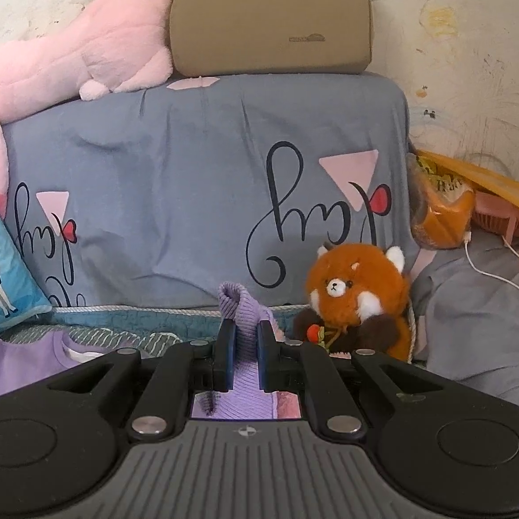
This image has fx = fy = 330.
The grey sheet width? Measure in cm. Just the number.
39.6
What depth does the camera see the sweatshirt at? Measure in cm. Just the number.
48.8
